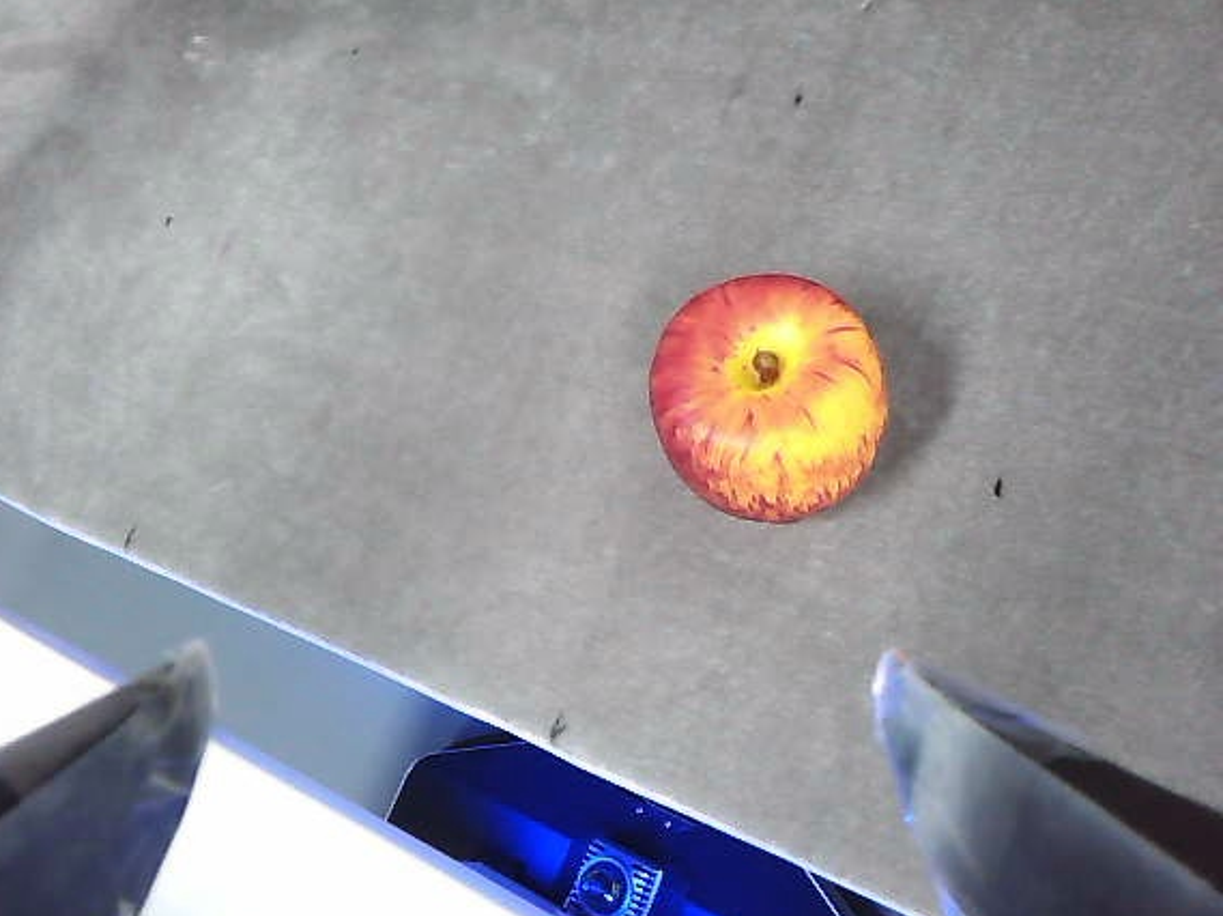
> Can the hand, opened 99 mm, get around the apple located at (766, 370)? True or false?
True
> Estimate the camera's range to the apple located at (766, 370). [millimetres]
Roughly 280 mm from the viewpoint.
